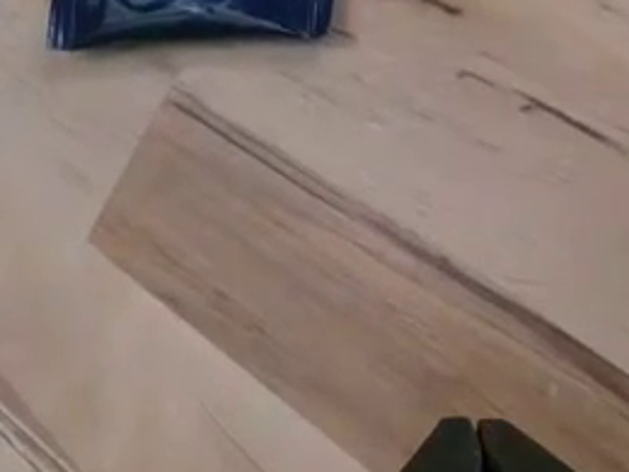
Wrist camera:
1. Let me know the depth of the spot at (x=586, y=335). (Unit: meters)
0.130 m
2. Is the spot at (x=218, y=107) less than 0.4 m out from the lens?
yes
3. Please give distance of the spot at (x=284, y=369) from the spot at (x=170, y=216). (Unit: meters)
0.042 m
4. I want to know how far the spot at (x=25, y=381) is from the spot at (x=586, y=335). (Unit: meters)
0.127 m
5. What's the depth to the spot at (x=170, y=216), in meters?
0.172 m
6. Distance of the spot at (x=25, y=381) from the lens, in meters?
0.187 m
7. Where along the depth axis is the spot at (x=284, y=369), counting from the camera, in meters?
0.157 m
